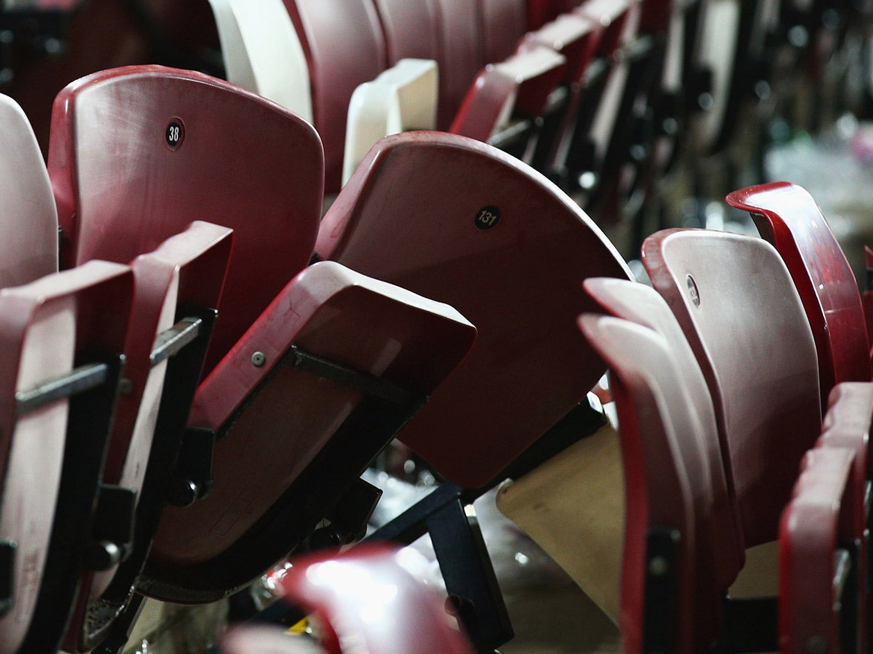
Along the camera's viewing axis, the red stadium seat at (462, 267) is 3.3 m out.
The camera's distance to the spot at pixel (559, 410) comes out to 3.4 m.
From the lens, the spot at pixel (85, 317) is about 2.9 m away.
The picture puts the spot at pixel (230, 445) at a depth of 3.2 m.
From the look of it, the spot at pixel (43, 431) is 2.9 m from the camera.
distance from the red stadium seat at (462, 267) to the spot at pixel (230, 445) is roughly 0.4 m
